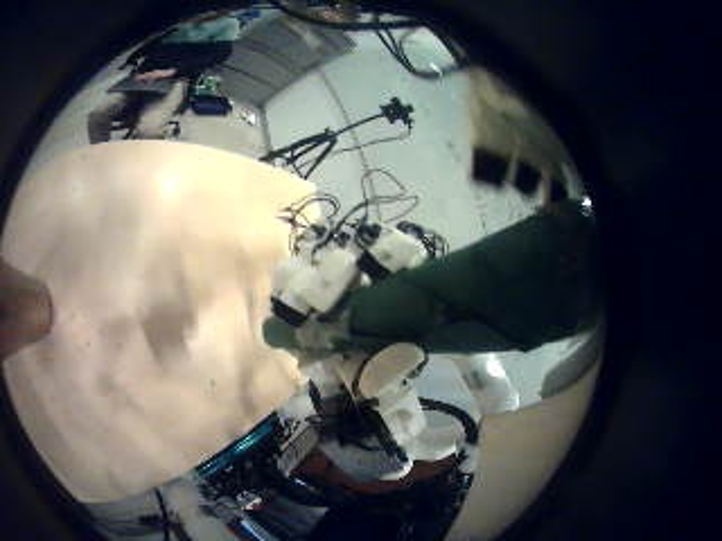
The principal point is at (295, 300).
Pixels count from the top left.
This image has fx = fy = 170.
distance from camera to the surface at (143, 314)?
Somewhere near 23.5 centimeters.
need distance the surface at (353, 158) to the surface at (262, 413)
Approximately 147.0 centimeters.
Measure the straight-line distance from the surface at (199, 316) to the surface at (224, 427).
I'd say 27.7 centimeters.
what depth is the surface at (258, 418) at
It's 40.5 centimeters away.
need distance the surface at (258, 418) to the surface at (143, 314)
Straight line: 38.7 centimeters.
